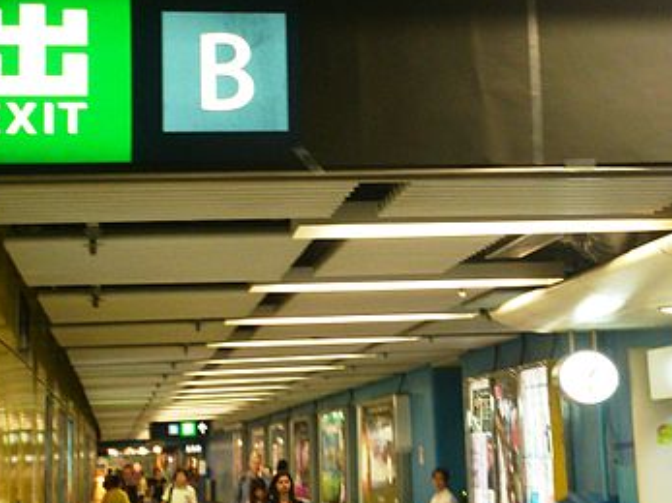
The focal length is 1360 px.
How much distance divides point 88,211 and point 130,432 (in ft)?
105

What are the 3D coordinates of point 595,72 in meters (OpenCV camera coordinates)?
(0.46, -0.32, 2.36)

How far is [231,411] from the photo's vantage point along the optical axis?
1083 inches

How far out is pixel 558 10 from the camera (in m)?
2.36

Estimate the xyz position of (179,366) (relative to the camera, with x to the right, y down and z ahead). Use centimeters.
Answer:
(-153, 112, 1364)

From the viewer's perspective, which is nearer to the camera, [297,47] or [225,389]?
[297,47]

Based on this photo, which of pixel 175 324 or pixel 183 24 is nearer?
pixel 183 24

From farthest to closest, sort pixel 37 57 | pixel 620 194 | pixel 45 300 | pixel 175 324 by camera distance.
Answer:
1. pixel 175 324
2. pixel 45 300
3. pixel 620 194
4. pixel 37 57

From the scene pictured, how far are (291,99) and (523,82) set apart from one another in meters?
0.41

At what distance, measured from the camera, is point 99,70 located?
228 cm

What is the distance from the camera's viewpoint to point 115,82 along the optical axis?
2278 mm

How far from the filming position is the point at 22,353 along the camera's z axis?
7.02 m

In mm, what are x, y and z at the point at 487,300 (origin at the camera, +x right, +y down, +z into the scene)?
(923, 300, 8294)

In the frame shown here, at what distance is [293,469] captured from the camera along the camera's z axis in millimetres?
25405

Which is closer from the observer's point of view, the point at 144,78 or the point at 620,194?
the point at 144,78

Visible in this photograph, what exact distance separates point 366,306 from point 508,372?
10.7ft

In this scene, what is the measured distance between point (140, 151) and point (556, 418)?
26.3 ft

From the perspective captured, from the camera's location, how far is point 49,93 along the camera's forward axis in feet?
7.41

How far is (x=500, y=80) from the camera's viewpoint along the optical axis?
7.67 ft

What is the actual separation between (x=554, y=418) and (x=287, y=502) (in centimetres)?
417

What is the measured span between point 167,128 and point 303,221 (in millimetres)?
2676

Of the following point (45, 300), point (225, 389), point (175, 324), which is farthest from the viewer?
point (225, 389)

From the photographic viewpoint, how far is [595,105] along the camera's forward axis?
235 centimetres
